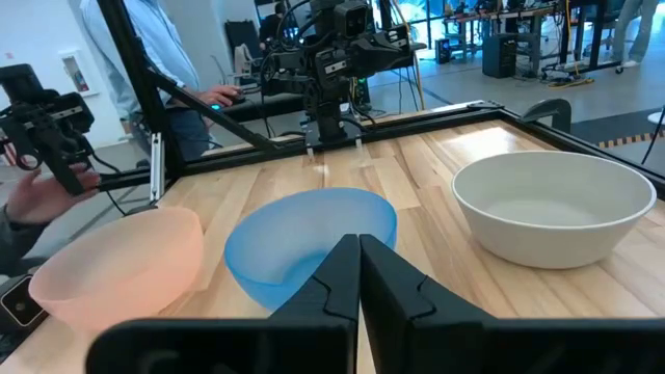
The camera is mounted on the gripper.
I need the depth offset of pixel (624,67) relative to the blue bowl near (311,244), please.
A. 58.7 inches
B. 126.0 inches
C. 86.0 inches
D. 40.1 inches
B.

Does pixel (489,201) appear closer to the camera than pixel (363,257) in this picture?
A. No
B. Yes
A.

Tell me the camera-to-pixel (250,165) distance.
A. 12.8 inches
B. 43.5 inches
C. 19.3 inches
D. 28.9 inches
D.

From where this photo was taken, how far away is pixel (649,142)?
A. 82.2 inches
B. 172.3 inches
A.

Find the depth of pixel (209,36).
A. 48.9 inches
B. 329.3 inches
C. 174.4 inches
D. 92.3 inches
C.

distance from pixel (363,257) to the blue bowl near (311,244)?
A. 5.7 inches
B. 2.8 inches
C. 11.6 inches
C.

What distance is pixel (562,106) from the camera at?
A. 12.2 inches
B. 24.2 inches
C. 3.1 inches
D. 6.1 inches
B.

